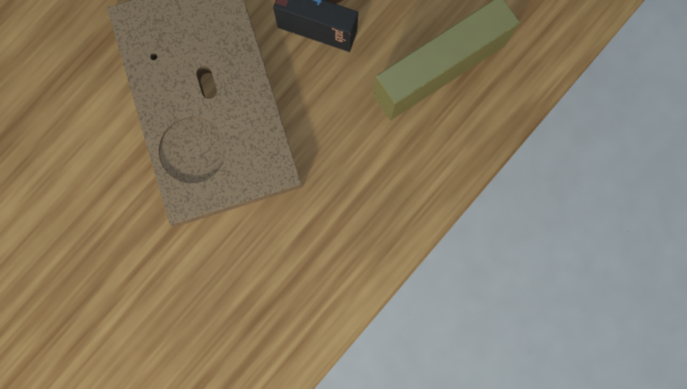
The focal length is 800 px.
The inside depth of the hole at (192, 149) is 4 millimeters.
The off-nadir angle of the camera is 7 deg.
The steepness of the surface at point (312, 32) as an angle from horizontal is 90 deg.
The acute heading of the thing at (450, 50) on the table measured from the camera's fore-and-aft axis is 54 deg.
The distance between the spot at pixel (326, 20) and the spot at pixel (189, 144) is 124 millimeters.
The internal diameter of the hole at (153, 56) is 5 millimeters.
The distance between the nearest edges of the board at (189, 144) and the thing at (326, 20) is 17 millimeters.
